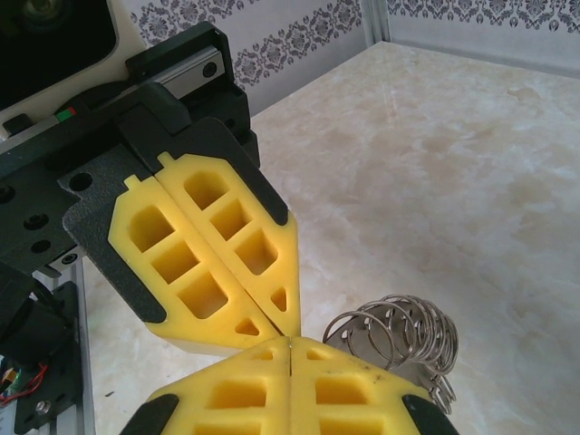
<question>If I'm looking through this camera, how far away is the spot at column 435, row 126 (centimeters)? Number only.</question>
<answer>49.8</answer>
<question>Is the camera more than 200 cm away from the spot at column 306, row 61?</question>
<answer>no</answer>
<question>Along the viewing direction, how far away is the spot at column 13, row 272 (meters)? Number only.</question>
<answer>0.367</answer>
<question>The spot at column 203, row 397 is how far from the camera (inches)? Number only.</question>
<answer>2.5</answer>
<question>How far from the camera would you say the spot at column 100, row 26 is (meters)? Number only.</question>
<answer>0.082</answer>
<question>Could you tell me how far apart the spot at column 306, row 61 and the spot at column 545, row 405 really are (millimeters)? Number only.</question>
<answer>710</answer>
